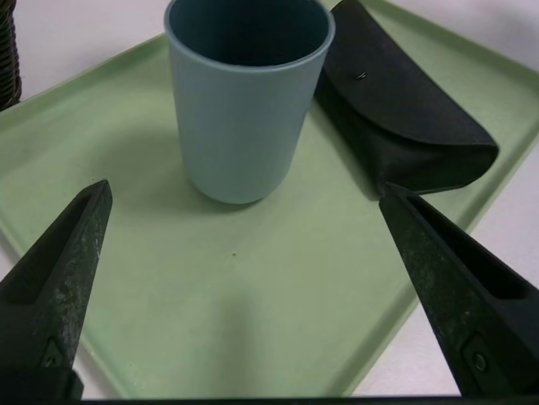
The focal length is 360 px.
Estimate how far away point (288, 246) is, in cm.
21.0
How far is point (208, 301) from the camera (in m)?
0.191
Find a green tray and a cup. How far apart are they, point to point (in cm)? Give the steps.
Green tray: pixel (253, 300), depth ~ 19.2 cm
Cup: pixel (248, 44), depth ~ 19.3 cm
Difference in the image plane ~ 13.6 cm
Depth difference = 19.3 - 19.2 = 0.1 cm
Total distance = sqrt(difference in the image plane**2 + depth difference**2) = sqrt(13.6**2 + 0.1**2) = 13.6 cm
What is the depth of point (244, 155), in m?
0.180
